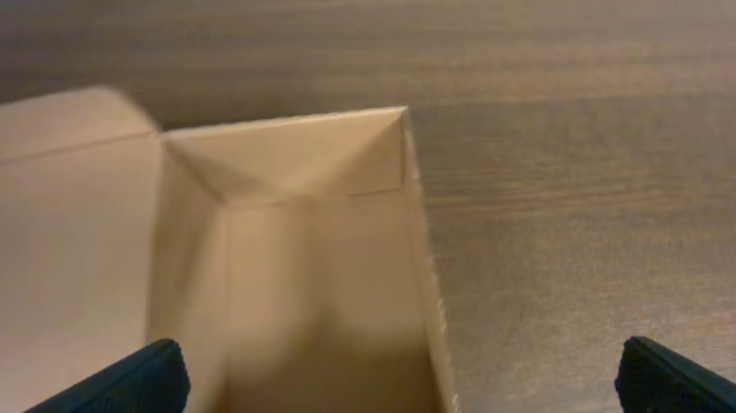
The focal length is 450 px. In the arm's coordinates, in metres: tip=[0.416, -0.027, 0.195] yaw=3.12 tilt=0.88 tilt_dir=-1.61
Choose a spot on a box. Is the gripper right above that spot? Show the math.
Box: pixel (223, 237)
Going straight down, the gripper lands at: (399, 387)
Offset right in the picture ≈ -0.126 m
Offset up in the picture ≈ 0.097 m
Picture right, in the arm's axes = (cos(yaw), sin(yaw)) = (cos(3.12), sin(3.12)) = (-1.000, 0.022)
Picture up, in the arm's axes = (-sin(yaw), cos(yaw)) = (-0.022, -1.000)
Move = offset right × picture right + offset up × picture up = -0.126 × (-1.000, 0.022) + 0.097 × (-0.022, -1.000) = (0.124, -0.100) m
Target = tip + move = (0.416, -0.027) + (0.124, -0.100) = (0.540, -0.127) m
Distance to move = √(0.124² + (-0.100)²) = 0.159 m
Lined up (within 0.02 m)? 0.159 ≥ 0.02, so no
